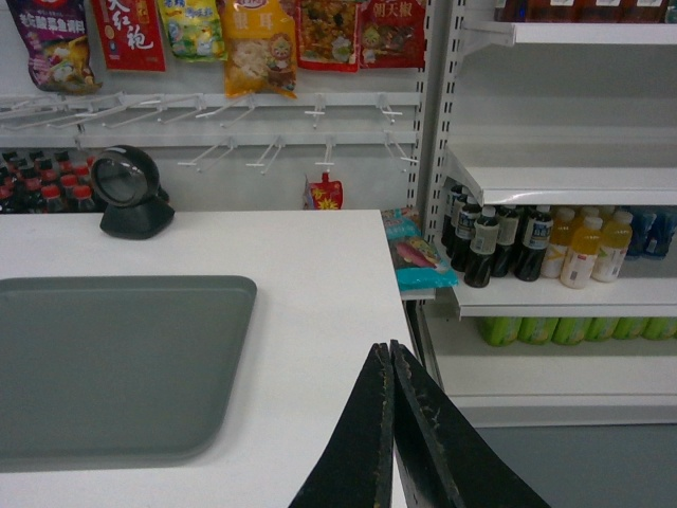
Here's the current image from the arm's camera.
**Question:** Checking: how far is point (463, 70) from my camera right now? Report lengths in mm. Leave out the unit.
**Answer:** 1063

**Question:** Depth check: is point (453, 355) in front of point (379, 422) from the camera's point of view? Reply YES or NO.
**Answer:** NO

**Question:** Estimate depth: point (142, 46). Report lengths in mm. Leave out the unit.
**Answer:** 957

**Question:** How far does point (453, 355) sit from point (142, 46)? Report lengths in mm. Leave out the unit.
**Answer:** 1118

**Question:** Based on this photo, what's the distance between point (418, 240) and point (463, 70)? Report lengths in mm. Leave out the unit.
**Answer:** 442

